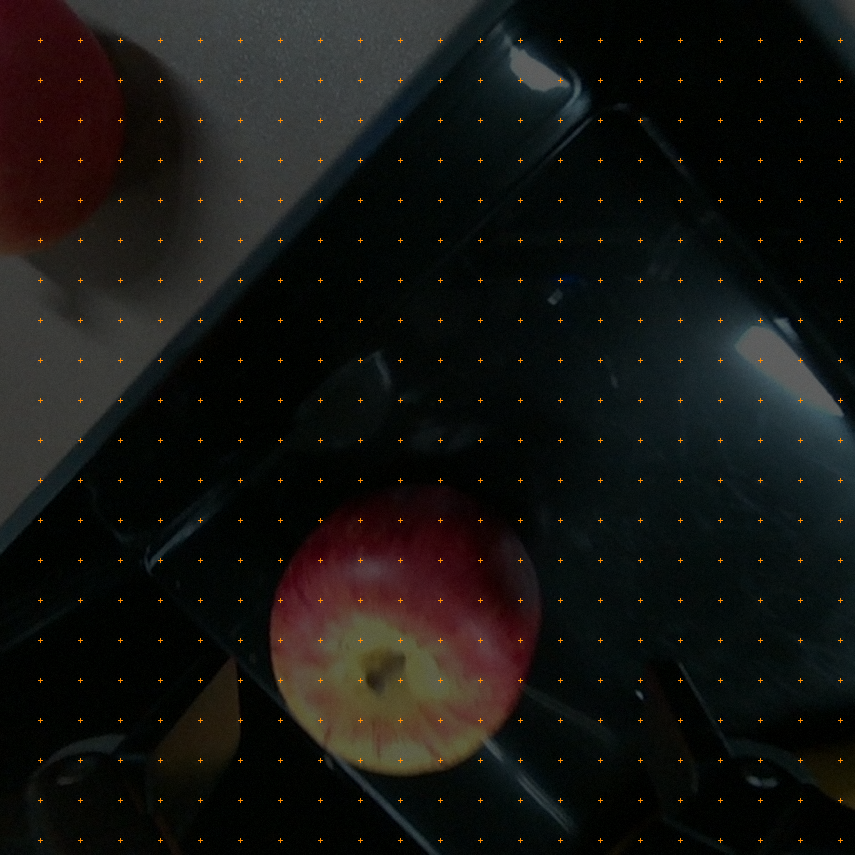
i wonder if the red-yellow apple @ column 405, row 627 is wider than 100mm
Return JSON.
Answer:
{"estimate": false}
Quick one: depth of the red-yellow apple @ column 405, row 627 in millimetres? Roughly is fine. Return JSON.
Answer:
{"estimate_mm": 161}
